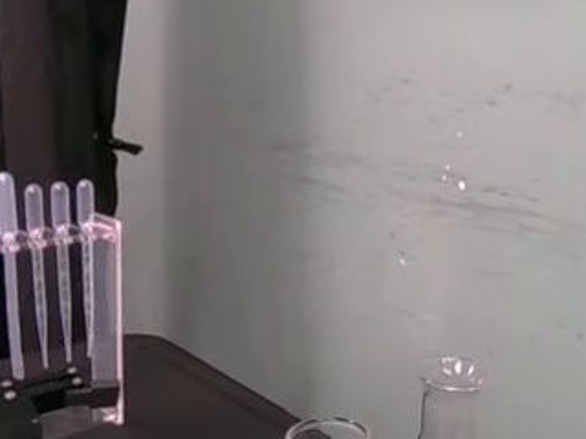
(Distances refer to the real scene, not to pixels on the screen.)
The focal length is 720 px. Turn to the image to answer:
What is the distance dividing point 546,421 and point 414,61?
1.433ft

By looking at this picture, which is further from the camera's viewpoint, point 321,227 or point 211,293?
point 211,293

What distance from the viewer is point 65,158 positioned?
94.3 centimetres

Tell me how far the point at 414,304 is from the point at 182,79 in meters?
0.61

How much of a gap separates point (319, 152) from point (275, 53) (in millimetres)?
170

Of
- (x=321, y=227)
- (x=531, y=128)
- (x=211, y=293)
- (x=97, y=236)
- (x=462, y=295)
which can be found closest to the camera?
(x=97, y=236)

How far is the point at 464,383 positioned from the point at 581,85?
0.41m

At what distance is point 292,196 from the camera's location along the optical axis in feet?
3.53

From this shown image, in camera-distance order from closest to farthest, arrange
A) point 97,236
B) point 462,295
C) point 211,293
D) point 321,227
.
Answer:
point 97,236 → point 462,295 → point 321,227 → point 211,293

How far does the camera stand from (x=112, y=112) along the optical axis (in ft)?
3.95

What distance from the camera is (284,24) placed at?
104.1 cm

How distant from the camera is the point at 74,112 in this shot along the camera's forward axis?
3.115 feet

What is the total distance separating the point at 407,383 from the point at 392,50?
1.397 ft

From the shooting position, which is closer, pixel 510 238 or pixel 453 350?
pixel 510 238

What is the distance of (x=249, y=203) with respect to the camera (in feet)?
3.80

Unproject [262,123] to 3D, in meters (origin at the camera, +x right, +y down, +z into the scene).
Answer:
(-0.047, -0.148, 1.107)

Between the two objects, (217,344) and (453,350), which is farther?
(217,344)

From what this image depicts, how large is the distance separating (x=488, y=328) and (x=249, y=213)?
18.21 inches

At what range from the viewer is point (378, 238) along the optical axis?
0.95m

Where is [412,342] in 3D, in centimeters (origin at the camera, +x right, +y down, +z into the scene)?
(15.2, 15.7, 92.2)

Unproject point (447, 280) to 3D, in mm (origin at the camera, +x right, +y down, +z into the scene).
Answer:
(185, 73, 866)

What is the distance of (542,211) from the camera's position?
75.7cm

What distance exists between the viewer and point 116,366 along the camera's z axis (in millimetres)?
647
